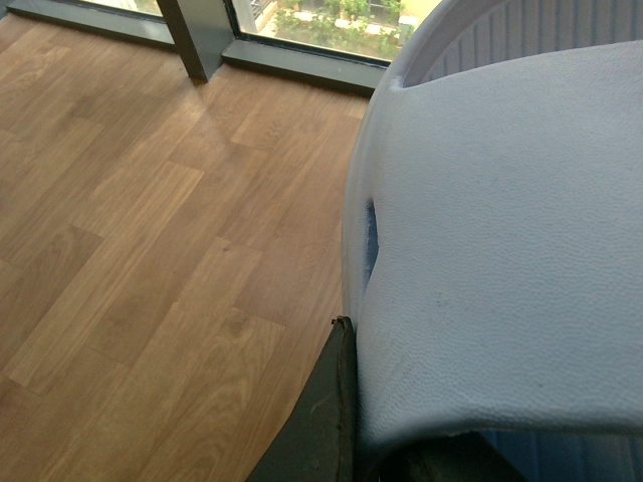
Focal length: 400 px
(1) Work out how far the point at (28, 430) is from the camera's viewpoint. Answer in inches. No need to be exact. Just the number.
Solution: 25
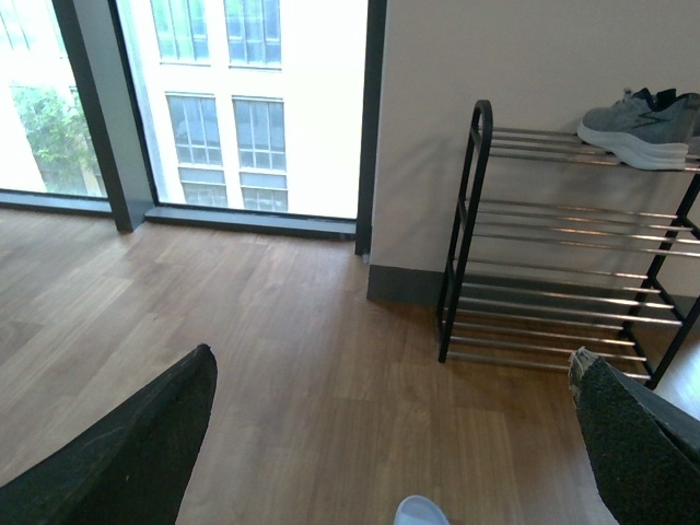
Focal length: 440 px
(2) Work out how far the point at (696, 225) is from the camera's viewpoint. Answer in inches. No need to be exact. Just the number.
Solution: 36
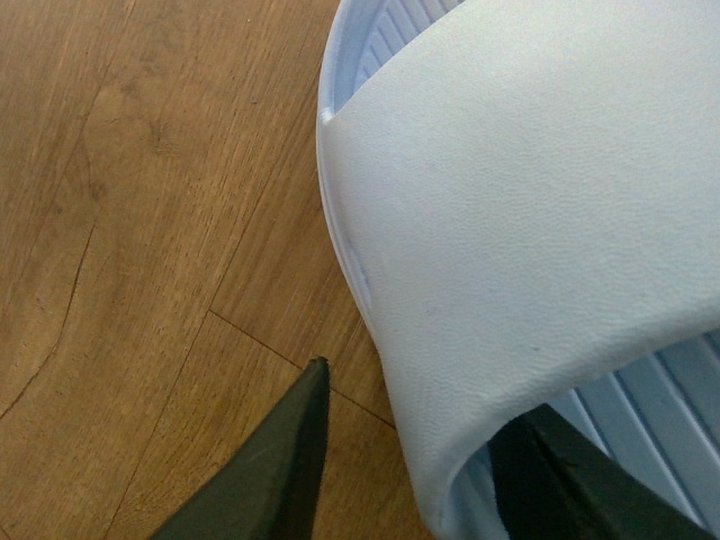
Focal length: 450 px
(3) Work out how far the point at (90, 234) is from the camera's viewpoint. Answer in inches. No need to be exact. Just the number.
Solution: 7
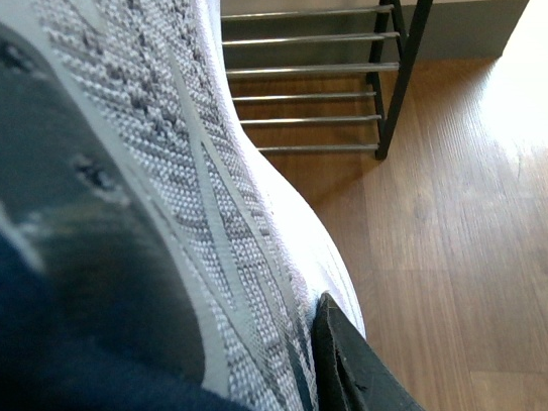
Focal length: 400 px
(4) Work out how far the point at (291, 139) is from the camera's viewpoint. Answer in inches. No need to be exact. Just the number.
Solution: 28
